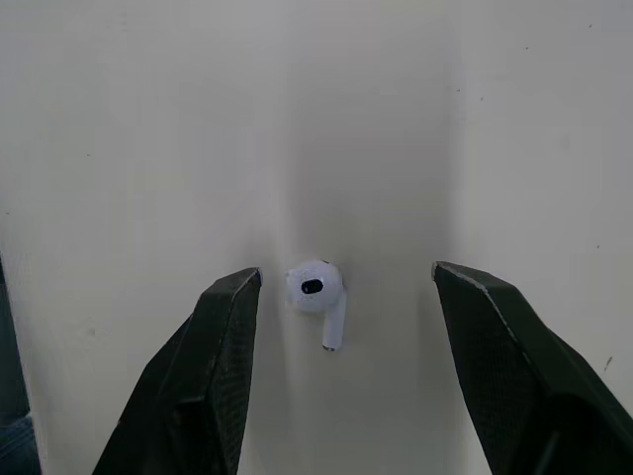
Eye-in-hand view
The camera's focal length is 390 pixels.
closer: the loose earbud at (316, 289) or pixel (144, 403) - pixel (144, 403)
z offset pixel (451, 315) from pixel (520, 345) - 3.1 centimetres
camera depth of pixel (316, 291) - 12.3 centimetres
